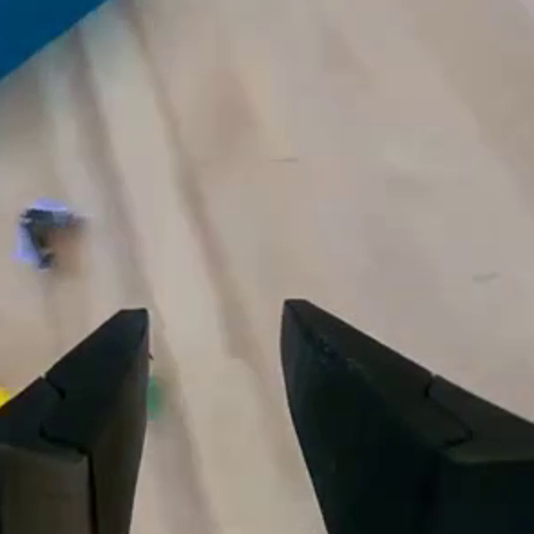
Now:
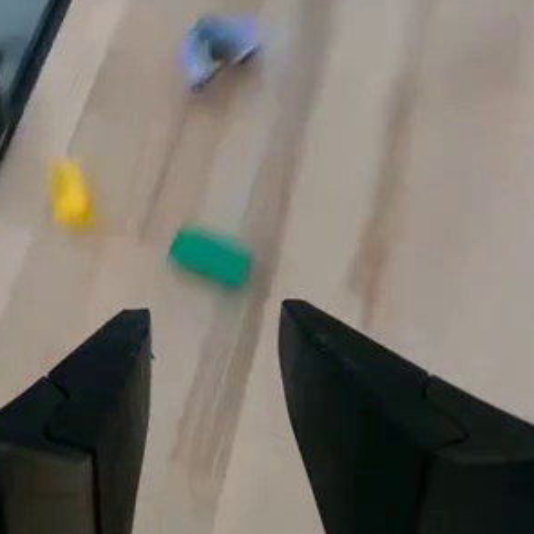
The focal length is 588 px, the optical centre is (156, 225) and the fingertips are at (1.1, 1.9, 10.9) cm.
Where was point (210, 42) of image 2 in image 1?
[34, 229]
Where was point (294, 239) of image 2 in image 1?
[175, 338]
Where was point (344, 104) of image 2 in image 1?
[154, 216]
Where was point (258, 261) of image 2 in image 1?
[161, 379]
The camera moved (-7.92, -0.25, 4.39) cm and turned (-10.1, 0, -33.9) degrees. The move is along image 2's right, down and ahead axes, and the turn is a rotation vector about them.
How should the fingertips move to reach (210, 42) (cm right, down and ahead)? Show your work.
In image 1: (34, 229)
Lens distortion: small
Corrected for the turn = (34, 229) rotated by (10.1, 0, 33.9) degrees = (80, 59)
Shift in x = 80 − 210 = -130 px
Pixels from centre = 80 − 156 = -76 px
Depth = (focal length × move right − pixels from centre × move ahead) / shift = (588 × (-7.92) − (-76) × 4.39) / (-130) = (-4656.96 − (-333.64)) / (-130) = -4323.32 / (-130) = 33.3 cm
Right of the camera = (x − centre x) × depth / focal length = (210 − 156) × 33.3 / 588 = 3.1 cm
Down from the camera = (y − centre y) × depth / focal length = (42 − 225) × 33.3 / 588 = -10.4 cm
Offset = (right, down, depth) − fingertips = (3.1, -10.4, 33.3) − (1.1, 1.9, 10.9) = (2.0, -12.3, 22.4) cm
Would closing now pinch that exact spot? no
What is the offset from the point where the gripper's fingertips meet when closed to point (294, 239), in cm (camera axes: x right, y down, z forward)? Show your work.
In image 1: (175, 338)
Lens distortion: small
Corrected for the turn = (175, 338) rotated by (10.1, 0, 33.9) degrees = (139, 230)
Shift in x = 139 − 294 = -155 px
Pixels from centre = 139 − 156 = -17 px
Depth = (focal length × move right − pixels from centre × move ahead) / shift = (588 × (-7.92) − (-17) × 4.39) / (-155) = (-4656.96 − (-74.63)) / (-155) = -4582.33 / (-155) = 29.6 cm
Right of the camera = (x − centre x) × depth / focal length = (294 − 156) × 29.6 / 588 = 6.9 cm
Down from the camera = (y − centre y) × depth / focal length = (239 − 225) × 29.6 / 588 = 0.7 cm
Offset = (right, down, depth) − fingertips = (6.9, 0.7, 29.6) − (1.1, 1.9, 10.9) = (5.8, -1.2, 18.7) cm
Would closing now pinch that exact spot? no
